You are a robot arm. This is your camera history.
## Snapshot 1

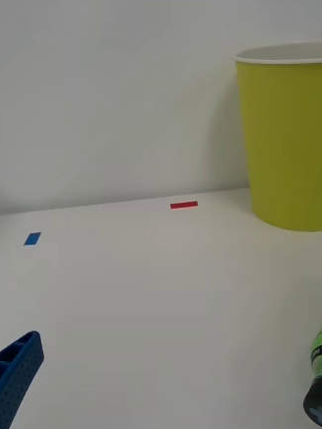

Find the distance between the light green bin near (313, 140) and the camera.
That's 469 mm.

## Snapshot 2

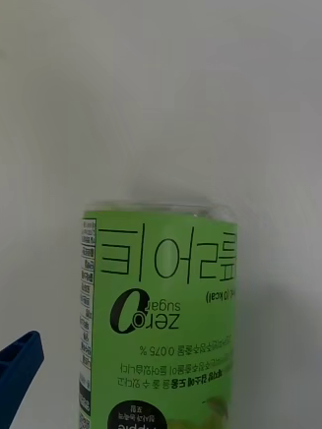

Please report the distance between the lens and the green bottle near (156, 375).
Approximately 133 mm.

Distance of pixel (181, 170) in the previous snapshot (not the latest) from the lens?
684 mm or so.

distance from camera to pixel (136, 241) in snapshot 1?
Close to 579 mm.

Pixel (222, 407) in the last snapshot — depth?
Roughly 146 mm from the viewpoint.

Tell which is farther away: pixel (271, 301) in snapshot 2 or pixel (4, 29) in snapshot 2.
Pixel (4, 29) in snapshot 2 is further.

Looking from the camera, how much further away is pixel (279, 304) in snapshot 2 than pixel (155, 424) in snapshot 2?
My estimate is 49 mm.

